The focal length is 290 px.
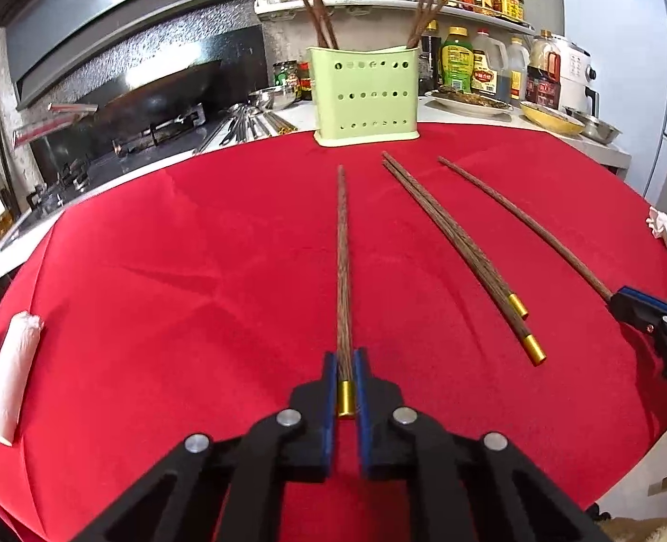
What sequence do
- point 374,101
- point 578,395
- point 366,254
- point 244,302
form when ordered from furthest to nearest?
point 374,101, point 366,254, point 244,302, point 578,395

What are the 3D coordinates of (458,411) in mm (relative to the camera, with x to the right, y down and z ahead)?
(55, 60, 108)

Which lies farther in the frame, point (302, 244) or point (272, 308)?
point (302, 244)

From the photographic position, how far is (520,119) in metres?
0.55

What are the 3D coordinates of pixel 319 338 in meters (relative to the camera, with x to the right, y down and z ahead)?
(-0.007, 0.034, 0.145)

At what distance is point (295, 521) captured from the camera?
0.08 m

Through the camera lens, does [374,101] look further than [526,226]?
Yes

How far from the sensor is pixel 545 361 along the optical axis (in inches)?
4.62

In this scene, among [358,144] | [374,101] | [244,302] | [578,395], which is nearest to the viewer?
[578,395]

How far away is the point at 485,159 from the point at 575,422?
1.035 ft

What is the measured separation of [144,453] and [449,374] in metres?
0.15

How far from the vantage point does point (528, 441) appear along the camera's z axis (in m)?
0.09

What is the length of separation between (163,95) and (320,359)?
58.8 centimetres

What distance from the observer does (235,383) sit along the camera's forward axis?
0.421 ft

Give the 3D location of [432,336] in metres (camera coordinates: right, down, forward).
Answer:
(0.050, 0.033, 0.138)

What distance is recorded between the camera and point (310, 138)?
393mm

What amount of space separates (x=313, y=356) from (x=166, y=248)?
170 millimetres

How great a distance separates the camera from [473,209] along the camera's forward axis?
223mm

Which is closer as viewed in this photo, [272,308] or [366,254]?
[272,308]

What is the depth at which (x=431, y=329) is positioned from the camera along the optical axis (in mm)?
142

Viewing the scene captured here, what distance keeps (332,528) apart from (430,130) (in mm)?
476

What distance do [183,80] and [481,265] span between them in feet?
1.99

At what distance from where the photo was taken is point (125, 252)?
0.23m
